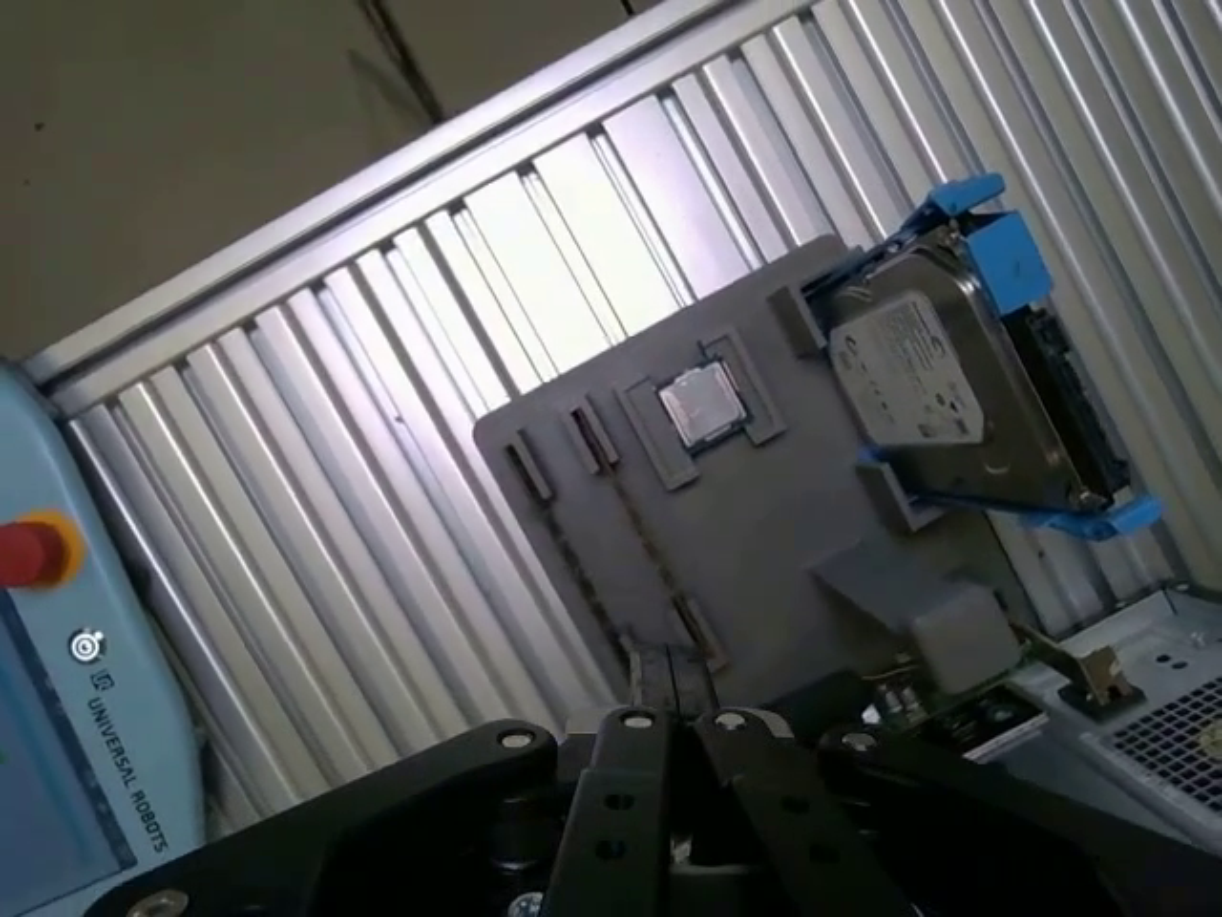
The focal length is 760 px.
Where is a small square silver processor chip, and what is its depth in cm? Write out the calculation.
Pixel: (701, 402)
Edges: (687, 371), (719, 436)
Size in the image = √((719 - 687)² + (436 - 371)²) = 72 px
Actual size ≈ 3.5 cm
Depth = focal length × actual size / size in the image = 760 × 3.5 / 72 = 36.9 cm
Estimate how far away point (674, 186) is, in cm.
37.3
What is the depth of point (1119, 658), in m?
0.364
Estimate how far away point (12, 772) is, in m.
0.354
